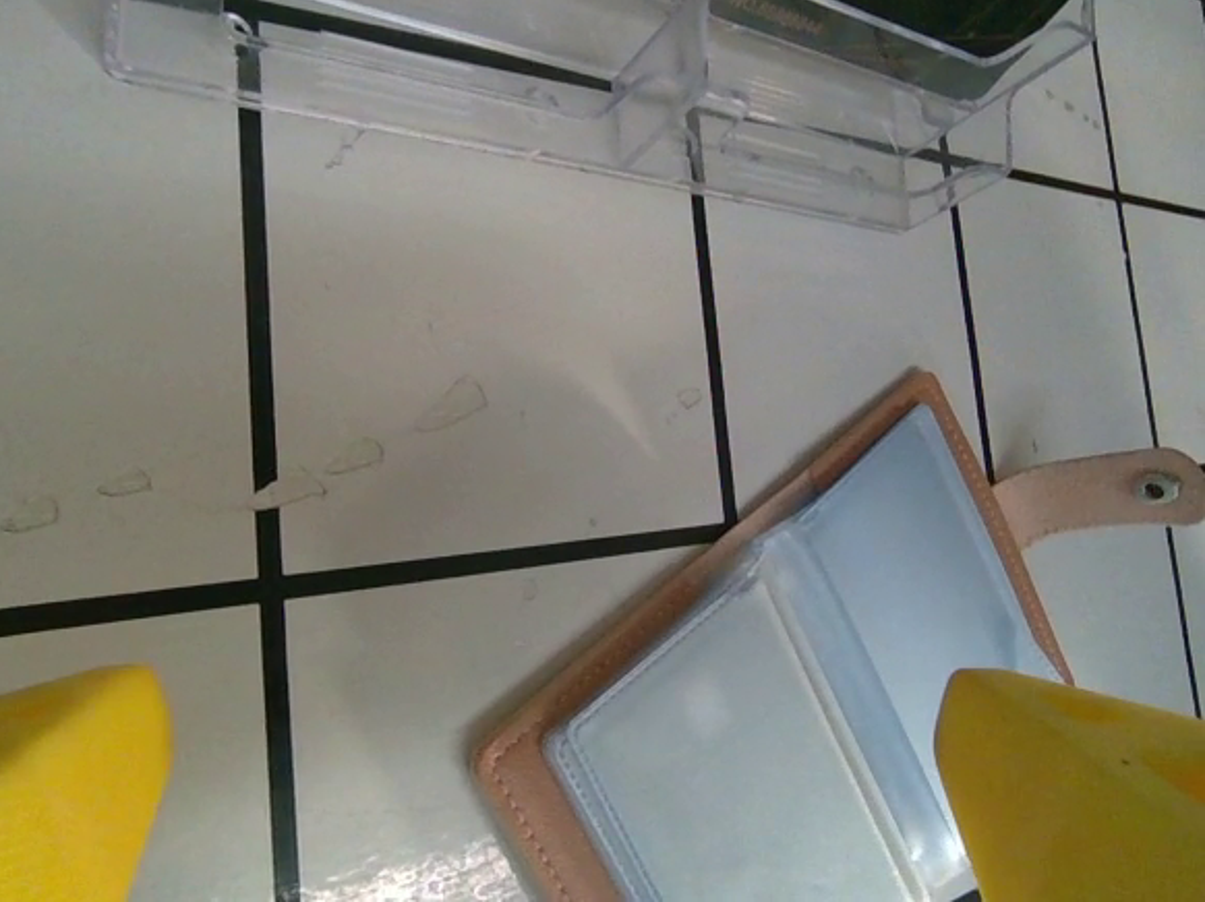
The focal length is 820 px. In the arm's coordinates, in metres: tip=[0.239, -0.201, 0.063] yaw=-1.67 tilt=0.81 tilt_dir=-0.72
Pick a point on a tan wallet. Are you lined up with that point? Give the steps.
Tan wallet: pixel (1143, 487)
Going straight down, the gripper lands at: (381, 655)
Gap right in the picture ≈ 0.193 m
Gap up in the picture ≈ 0.033 m
Picture right, in the arm's axes = (cos(yaw), sin(yaw)) = (cos(-1.67), sin(-1.67)) = (-0.099, -0.995)
Picture up, in the arm's axes = (-sin(yaw), cos(yaw)) = (0.995, -0.099)
Move = gap right × picture right + gap up × picture up = 0.193 × (-0.099, -0.995) + 0.033 × (0.995, -0.099) = (0.014, -0.195) m
Target = tip + move = (0.239, -0.201) + (0.014, -0.195) = (0.253, -0.396) m
Length of the move = √(0.014² + (-0.195)²) = 0.196 m
Lined up (within 0.02 m)? 0.196 ≥ 0.02, so no
